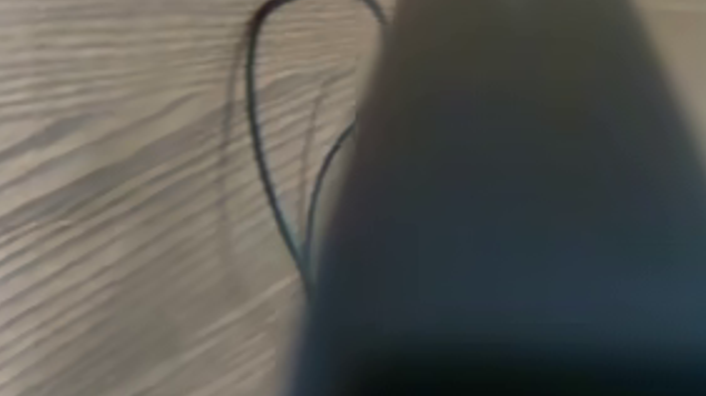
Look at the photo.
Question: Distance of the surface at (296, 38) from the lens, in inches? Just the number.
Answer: 18.3

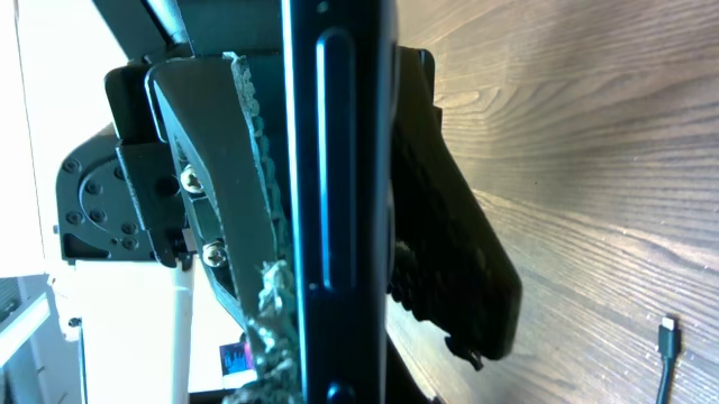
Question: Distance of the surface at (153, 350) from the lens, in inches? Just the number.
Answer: 8.1

